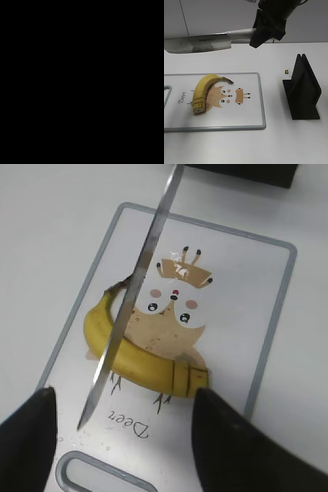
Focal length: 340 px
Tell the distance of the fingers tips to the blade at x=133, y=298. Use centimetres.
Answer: 29.6 centimeters.
